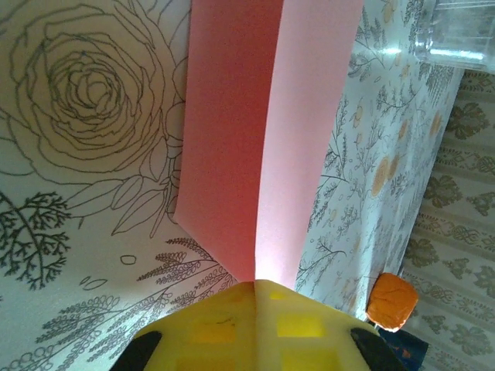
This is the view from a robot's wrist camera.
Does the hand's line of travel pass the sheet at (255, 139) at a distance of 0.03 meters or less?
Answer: nope
